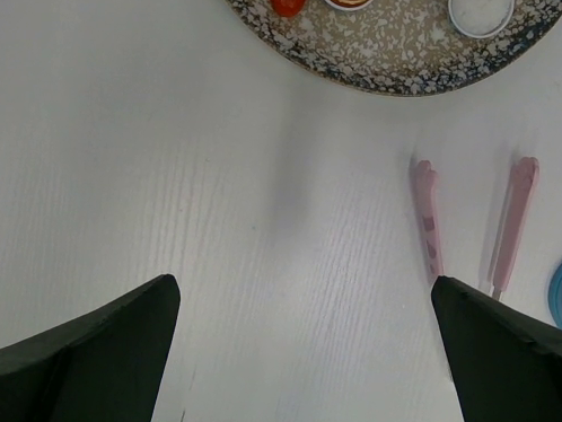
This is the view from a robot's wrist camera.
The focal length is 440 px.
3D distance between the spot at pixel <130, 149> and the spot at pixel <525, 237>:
11.7 inches.
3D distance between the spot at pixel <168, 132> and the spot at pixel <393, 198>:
6.5 inches.
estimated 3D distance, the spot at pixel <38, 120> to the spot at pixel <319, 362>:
10.2 inches.
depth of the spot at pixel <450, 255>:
12.7 inches.
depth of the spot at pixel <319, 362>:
12.9 inches.
